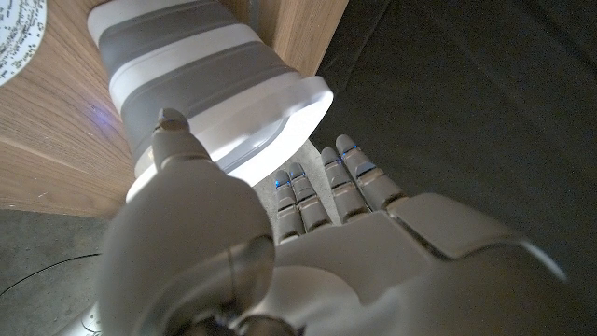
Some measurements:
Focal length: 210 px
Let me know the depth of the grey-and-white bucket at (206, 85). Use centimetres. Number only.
17.2
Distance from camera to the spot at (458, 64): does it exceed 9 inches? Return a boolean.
True
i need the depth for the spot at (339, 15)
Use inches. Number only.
19.3
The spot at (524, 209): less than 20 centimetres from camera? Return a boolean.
False
